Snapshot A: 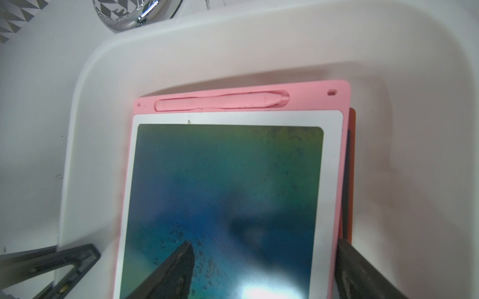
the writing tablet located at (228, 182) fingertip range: 3.6 cm
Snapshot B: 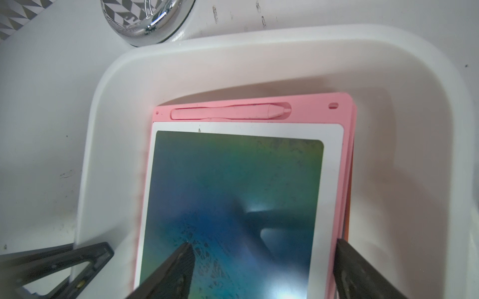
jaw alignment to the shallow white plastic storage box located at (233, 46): left by 0.7 cm, up by 9.6 cm
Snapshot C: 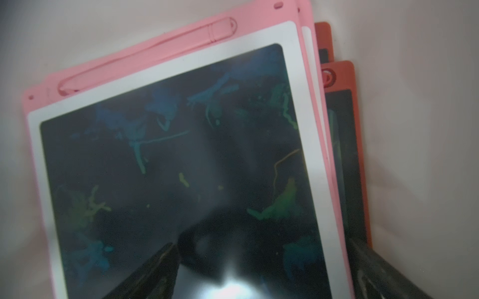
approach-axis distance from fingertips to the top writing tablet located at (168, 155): 2.2 cm
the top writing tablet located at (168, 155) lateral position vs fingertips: left by 4.3 cm
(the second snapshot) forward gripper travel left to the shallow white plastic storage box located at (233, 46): 6.1 cm
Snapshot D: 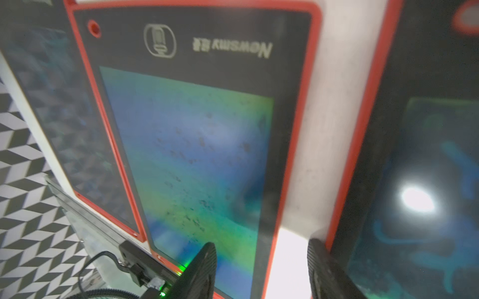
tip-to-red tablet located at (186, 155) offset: left by 3.7 cm, up by 4.0 cm, forward by 3.0 cm
